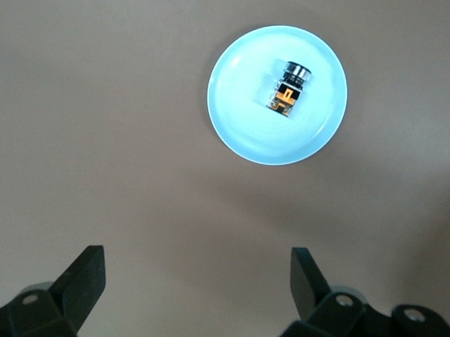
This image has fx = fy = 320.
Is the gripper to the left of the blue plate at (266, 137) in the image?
yep
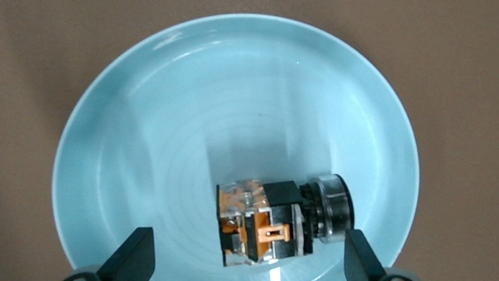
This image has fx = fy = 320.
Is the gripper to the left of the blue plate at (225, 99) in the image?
nope
